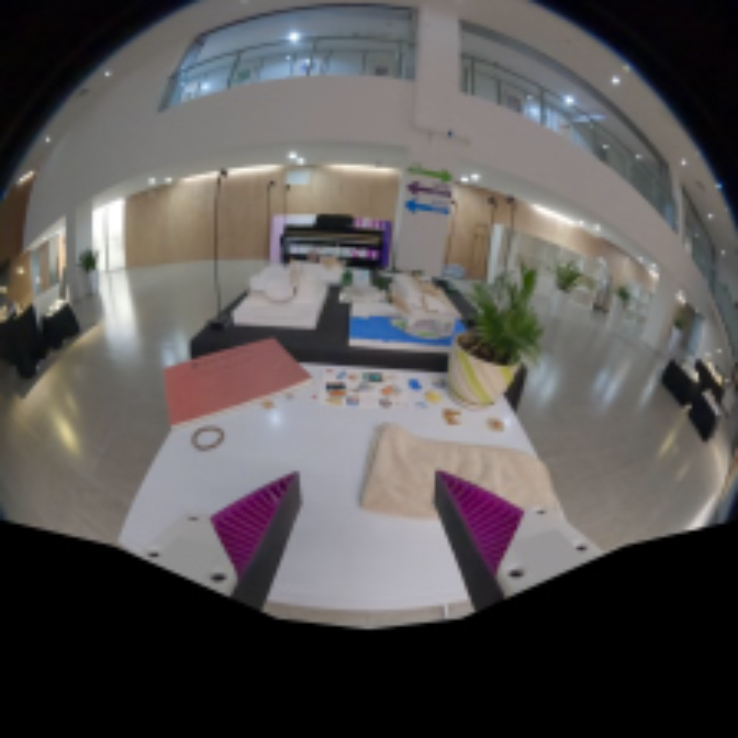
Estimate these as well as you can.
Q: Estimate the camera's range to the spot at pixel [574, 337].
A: approx. 379.2 cm
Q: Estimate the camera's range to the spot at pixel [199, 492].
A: approx. 40.4 cm
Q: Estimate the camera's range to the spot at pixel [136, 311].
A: approx. 315.2 cm
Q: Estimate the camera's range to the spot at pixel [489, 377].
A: approx. 61.3 cm
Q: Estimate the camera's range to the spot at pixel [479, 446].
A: approx. 56.0 cm
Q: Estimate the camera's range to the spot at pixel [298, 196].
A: approx. 488.6 cm
